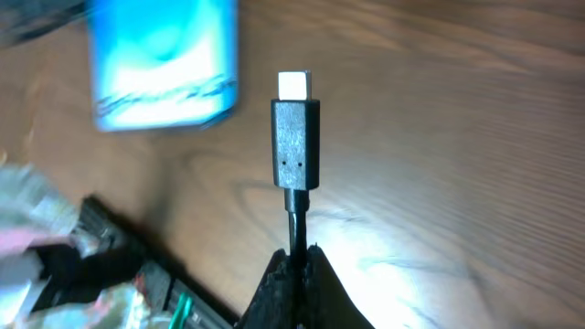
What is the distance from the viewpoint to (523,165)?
9.79 inches

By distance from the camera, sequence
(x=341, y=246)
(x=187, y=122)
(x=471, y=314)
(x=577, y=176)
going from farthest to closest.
(x=187, y=122)
(x=341, y=246)
(x=471, y=314)
(x=577, y=176)

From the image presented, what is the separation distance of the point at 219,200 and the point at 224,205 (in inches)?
0.41

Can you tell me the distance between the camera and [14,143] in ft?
2.495

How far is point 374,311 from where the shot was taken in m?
0.313

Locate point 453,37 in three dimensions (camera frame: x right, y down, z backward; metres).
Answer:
(0.153, -0.117, -0.275)

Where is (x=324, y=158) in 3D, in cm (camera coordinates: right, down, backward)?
(3.9, -0.5, -34.2)

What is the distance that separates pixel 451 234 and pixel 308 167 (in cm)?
24.8

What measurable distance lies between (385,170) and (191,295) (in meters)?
0.320

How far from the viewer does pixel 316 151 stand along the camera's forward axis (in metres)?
0.089

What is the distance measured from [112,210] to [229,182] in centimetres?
30.5

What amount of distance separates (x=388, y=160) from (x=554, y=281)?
16.4 centimetres

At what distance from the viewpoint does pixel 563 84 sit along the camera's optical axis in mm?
236

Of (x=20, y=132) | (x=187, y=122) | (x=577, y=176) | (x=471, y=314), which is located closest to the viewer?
(x=577, y=176)

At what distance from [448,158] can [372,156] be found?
0.072 meters

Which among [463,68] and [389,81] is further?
[389,81]

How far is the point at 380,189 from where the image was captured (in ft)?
1.015

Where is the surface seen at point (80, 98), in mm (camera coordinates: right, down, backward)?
(-444, -138, -625)

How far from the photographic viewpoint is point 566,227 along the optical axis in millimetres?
235

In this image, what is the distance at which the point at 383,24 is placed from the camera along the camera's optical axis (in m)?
0.307

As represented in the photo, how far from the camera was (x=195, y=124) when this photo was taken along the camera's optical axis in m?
0.450

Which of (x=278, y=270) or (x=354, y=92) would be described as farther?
(x=354, y=92)

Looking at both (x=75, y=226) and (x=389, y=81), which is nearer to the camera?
(x=389, y=81)
